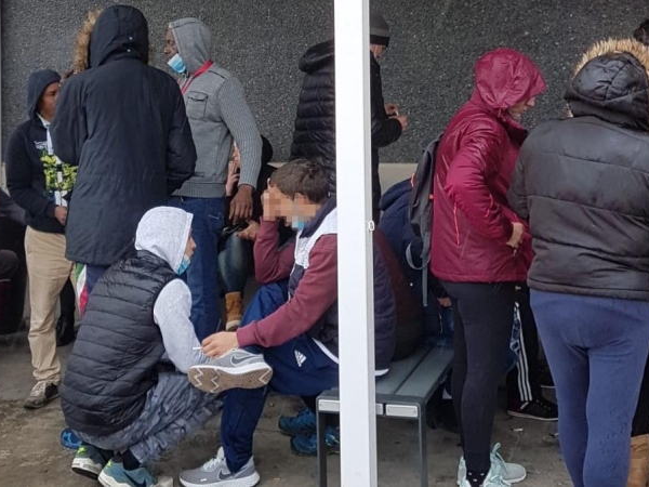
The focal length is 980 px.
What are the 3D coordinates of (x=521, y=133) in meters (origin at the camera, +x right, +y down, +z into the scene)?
(0.71, -0.39, 3.53)

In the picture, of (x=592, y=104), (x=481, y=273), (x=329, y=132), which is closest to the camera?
(x=592, y=104)

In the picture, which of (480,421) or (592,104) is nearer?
(592,104)

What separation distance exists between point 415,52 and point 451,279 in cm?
260

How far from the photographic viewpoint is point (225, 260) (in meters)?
5.28

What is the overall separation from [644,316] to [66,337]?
153 inches

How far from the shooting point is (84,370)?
3453mm

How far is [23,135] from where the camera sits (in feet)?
15.4

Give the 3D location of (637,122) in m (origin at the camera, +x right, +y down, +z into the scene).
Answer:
(0.90, -0.35, 2.85)

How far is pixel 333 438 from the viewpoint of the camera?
412cm

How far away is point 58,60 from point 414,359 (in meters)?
3.96

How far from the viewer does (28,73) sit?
674cm

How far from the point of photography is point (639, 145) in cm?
278

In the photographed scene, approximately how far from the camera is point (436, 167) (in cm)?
360

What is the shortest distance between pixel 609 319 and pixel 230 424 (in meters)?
1.52

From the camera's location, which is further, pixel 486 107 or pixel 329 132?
pixel 329 132

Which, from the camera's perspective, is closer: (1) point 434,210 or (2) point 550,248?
(2) point 550,248

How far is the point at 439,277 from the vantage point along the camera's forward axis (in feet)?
11.7

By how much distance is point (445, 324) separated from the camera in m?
4.27

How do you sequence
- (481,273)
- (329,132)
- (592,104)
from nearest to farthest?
(592,104) < (481,273) < (329,132)

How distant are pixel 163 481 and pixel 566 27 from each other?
3334 mm

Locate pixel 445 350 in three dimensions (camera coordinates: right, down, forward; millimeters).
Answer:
(509, 450, 4152)

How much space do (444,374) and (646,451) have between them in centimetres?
79
